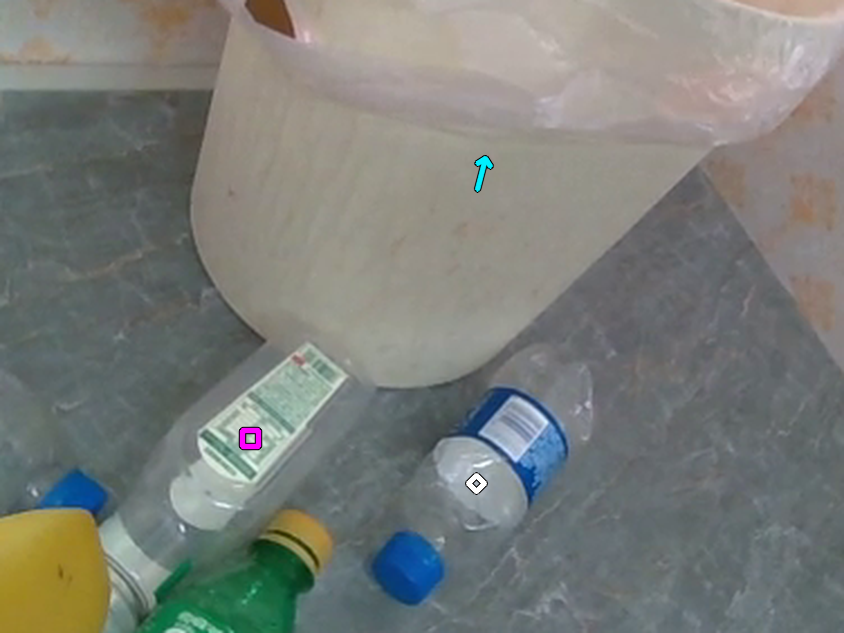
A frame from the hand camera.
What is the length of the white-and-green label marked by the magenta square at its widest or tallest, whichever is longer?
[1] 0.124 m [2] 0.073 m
[2]
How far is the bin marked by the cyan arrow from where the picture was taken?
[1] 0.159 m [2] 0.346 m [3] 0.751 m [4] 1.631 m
[2]
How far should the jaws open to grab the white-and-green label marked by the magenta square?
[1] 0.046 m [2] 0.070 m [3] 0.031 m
[3]
